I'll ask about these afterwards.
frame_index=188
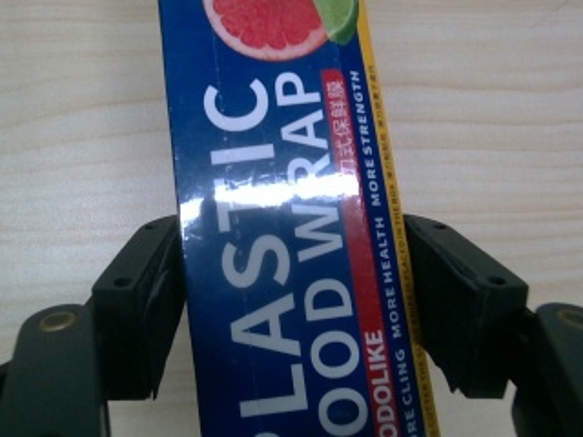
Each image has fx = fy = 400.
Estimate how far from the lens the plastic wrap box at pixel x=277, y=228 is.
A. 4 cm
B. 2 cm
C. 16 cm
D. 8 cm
D. 8 cm
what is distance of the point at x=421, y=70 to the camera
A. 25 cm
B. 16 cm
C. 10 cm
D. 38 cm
B. 16 cm
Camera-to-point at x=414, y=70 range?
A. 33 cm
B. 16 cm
B. 16 cm
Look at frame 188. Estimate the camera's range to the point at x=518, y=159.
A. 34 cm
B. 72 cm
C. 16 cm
C. 16 cm
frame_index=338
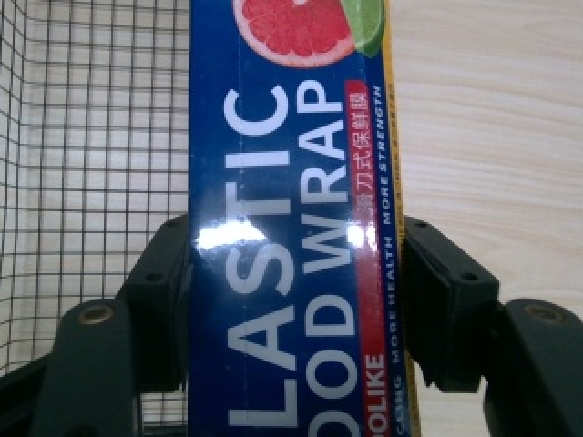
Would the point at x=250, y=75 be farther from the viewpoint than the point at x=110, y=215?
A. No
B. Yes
A. No
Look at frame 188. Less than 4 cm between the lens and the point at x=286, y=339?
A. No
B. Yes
A. No
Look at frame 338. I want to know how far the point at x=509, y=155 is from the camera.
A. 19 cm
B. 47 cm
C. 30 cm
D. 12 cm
C. 30 cm
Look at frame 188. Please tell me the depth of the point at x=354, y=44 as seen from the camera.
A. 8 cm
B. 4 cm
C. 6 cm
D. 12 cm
A. 8 cm
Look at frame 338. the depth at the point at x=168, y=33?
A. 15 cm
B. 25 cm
B. 25 cm
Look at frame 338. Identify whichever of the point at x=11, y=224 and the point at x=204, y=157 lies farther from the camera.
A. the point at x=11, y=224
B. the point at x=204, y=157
A. the point at x=11, y=224
